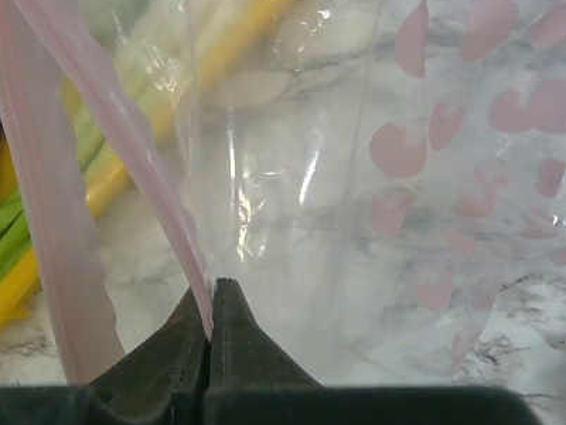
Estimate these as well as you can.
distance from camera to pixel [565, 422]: 34.3 cm
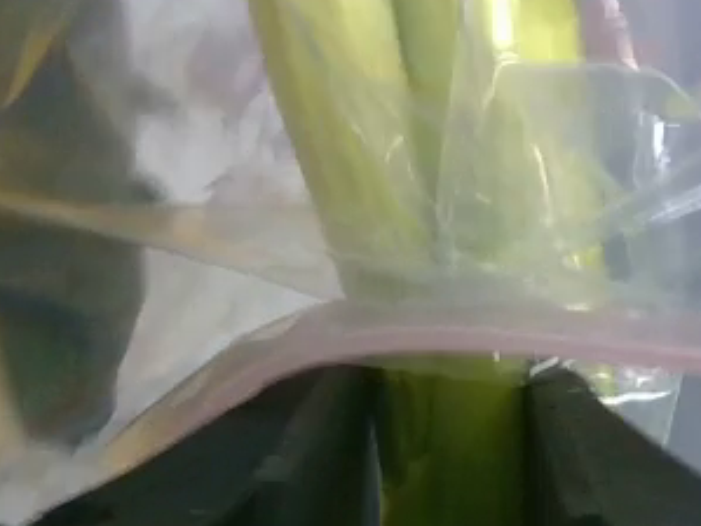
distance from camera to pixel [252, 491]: 8.2 cm
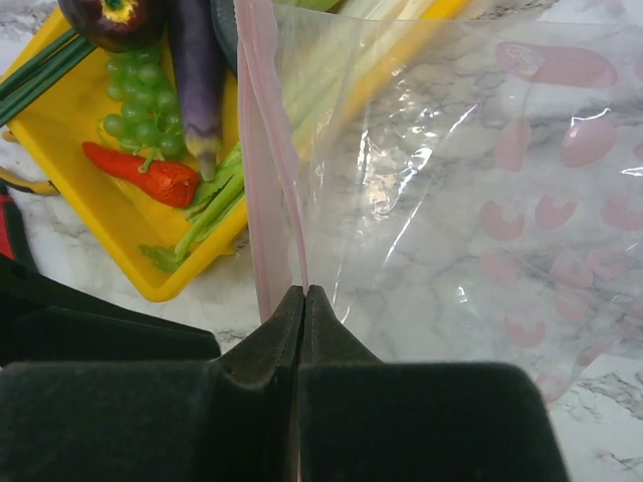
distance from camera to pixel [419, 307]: 32.5 cm
